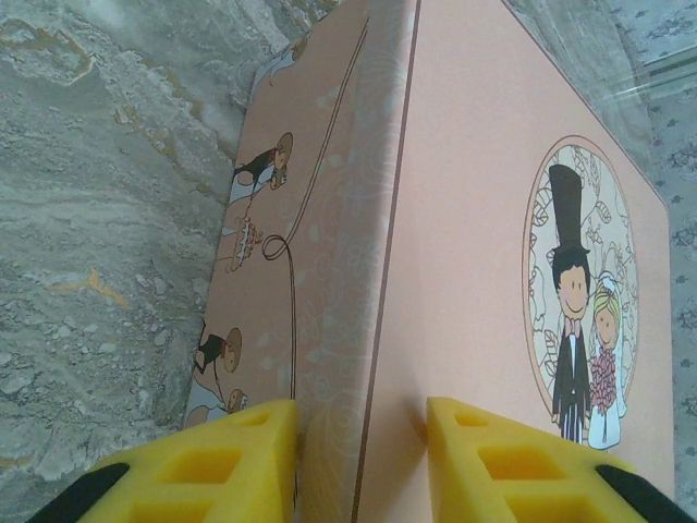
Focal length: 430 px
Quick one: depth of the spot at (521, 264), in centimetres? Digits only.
12.8

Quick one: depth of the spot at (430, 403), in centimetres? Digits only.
8.5

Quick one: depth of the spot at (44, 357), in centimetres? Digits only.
11.7

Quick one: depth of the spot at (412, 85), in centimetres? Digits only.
10.1

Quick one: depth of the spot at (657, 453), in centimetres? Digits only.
20.4

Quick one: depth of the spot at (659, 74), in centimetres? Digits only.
59.5

